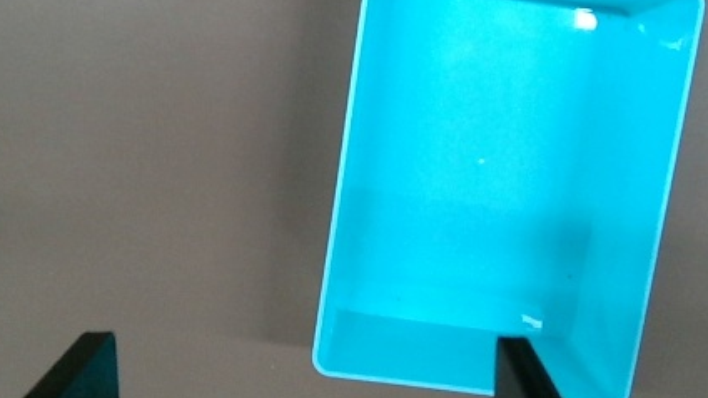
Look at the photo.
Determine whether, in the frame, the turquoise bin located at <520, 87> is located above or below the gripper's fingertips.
Above.
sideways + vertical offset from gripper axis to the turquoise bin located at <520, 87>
158 millimetres right; 38 millimetres up.
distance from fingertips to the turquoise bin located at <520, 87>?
433 millimetres.
